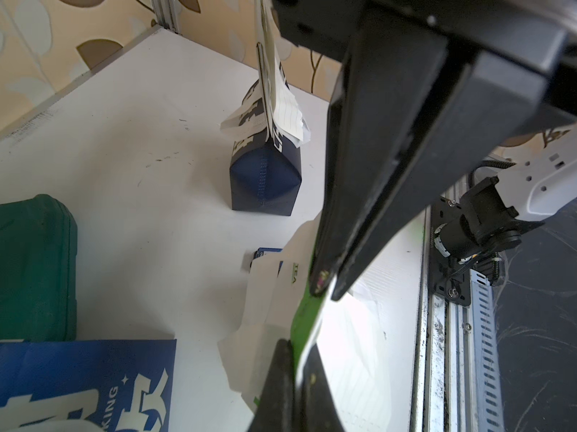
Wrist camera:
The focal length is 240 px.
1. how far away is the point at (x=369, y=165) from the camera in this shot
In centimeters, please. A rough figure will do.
7 centimeters
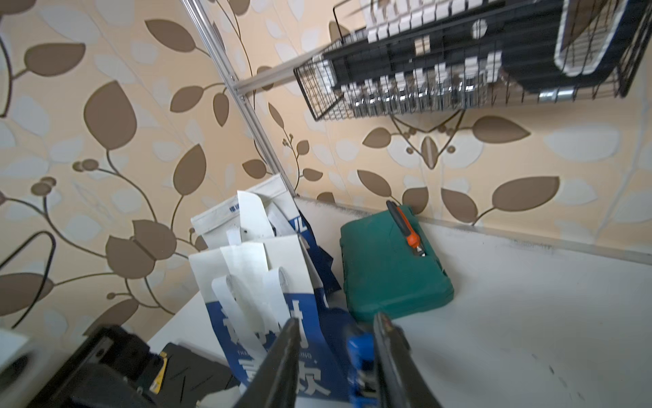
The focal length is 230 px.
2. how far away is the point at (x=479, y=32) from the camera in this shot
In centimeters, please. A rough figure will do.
23 centimeters
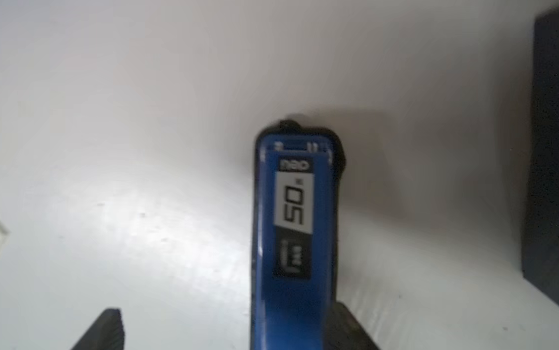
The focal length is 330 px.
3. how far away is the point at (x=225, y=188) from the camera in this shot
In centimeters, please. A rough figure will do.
16 centimeters
